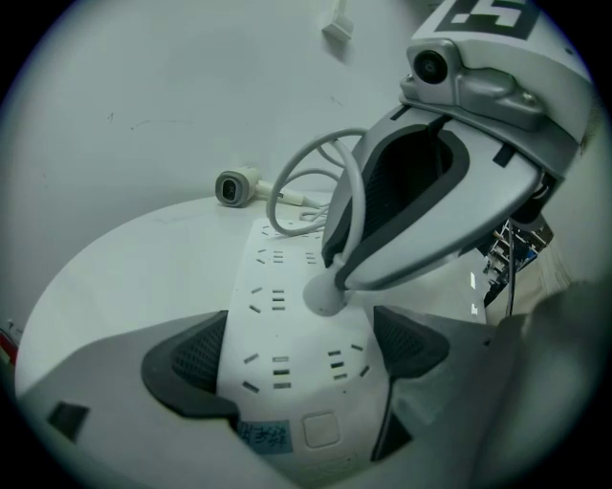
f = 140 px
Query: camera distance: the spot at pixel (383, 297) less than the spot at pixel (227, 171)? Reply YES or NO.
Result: YES
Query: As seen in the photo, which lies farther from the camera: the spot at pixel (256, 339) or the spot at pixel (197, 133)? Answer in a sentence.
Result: In terms of distance to the camera, between the spot at pixel (256, 339) and the spot at pixel (197, 133) the larger belongs to the spot at pixel (197, 133).
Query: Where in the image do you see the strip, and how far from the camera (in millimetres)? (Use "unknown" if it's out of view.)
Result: (287, 315), 76mm
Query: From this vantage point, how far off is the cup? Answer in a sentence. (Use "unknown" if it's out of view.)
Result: unknown
